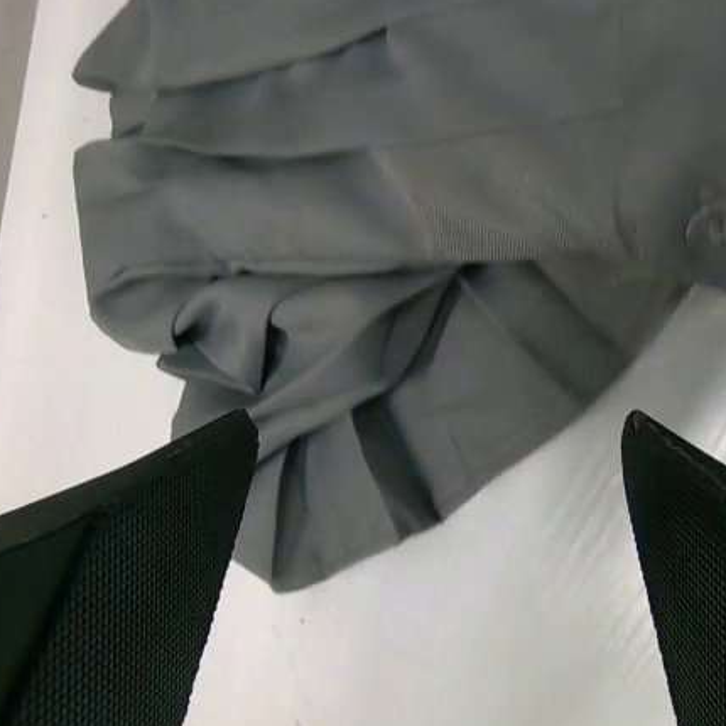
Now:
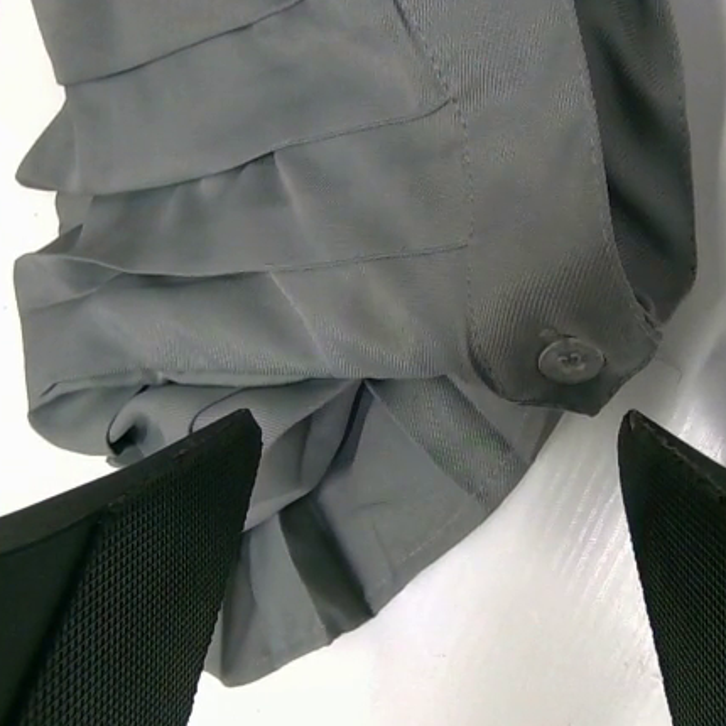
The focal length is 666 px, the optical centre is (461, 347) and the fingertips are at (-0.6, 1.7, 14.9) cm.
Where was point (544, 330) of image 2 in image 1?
[698, 193]
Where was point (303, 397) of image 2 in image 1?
[391, 287]
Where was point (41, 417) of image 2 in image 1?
[103, 306]
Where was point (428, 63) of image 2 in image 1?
out of view
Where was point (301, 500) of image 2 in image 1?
[377, 399]
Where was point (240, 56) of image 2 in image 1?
out of view
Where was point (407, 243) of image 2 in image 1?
[545, 112]
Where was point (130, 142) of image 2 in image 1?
[214, 27]
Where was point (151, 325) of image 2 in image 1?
[230, 210]
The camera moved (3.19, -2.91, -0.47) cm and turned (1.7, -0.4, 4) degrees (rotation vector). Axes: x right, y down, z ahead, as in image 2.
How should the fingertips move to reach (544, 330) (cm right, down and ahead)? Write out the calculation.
In image 1: (698, 193)
Lens distortion: small
Corrected for the turn = (698, 193) rotated by (-1.7, 0.4, -4) degrees = (691, 197)
Parallax in x = 691 − 544 = 147 px
Pixels from centre = 691 − 461 = 230 px
Depth = (focal length × move right − pixels from centre × move ahead) / parallax = (666 × 3.19 − 230 × (-0.47)) / 147 = (2124.54 − (-108.1)) / 147 = 2232.64 / 147 = 15.2 cm
Right of the camera = (x − centre x) × depth / focal length = (544 − 461) × 15.2 / 666 = 1.9 cm
Down from the camera = (y − centre y) × depth / focal length = (330 − 347) × 15.2 / 666 = -0.4 cm
Offset = (right, down, depth) − fingertips = (1.9, -0.4, 15.2) − (-0.6, 1.7, 14.9) = (2.5, -2.1, 0.3) cm
Is that point where the fingertips would close? no
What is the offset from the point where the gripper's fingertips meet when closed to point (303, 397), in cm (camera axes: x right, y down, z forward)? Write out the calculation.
In image 1: (391, 287)
Lens distortion: small
Corrected for the turn = (391, 287) rotated by (-1.7, 0.4, -4) degrees = (393, 312)
Parallax in x = 393 − 303 = 90 px
Pixels from centre = 393 − 461 = -68 px
Depth = (focal length × move right − pixels from centre × move ahead) / parallax = (666 × 3.19 − (-68) × (-0.47)) / 90 = (2124.54 − 31.96) / 90 = 2092.58 / 90 = 23.3 cm
Right of the camera = (x − centre x) × depth / focal length = (303 − 461) × 23.3 / 666 = -5.5 cm
Down from the camera = (y − centre y) × depth / focal length = (397 − 347) × 23.3 / 666 = 1.7 cm
Offset = (right, down, depth) − fingertips = (-5.5, 1.7, 23.3) − (-0.6, 1.7, 14.9) = (-4.9, 0.0, 8.4) cm
Is that point where the fingertips would close? no
